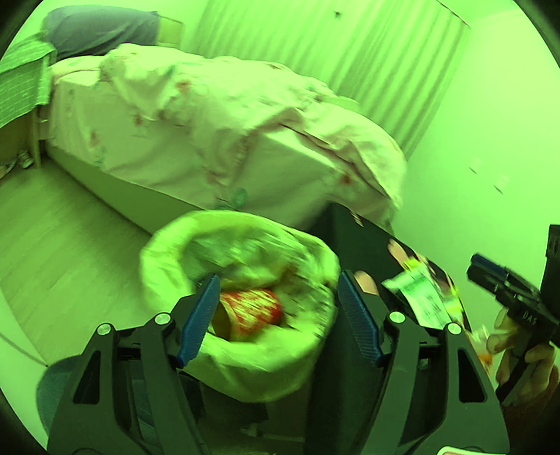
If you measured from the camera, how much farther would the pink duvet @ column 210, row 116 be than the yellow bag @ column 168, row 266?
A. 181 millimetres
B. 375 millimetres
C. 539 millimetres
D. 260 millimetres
A.
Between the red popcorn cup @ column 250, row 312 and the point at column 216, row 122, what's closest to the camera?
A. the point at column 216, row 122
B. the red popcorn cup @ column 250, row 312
B.
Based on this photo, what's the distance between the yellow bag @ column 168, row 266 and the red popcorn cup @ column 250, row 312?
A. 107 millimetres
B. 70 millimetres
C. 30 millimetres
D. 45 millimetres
A.
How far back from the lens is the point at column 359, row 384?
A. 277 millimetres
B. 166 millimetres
B.
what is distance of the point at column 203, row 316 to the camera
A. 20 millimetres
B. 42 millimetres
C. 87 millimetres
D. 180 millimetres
C.
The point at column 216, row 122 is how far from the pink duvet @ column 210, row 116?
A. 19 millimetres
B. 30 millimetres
A.
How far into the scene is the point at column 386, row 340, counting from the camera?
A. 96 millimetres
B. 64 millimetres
B.
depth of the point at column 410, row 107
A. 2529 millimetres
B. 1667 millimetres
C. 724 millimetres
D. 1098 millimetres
B.
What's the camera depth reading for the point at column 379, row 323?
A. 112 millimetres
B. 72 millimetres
B.
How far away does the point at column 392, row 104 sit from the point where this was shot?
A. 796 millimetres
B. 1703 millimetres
B.
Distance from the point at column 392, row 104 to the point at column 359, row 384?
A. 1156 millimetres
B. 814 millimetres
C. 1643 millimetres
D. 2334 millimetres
D.
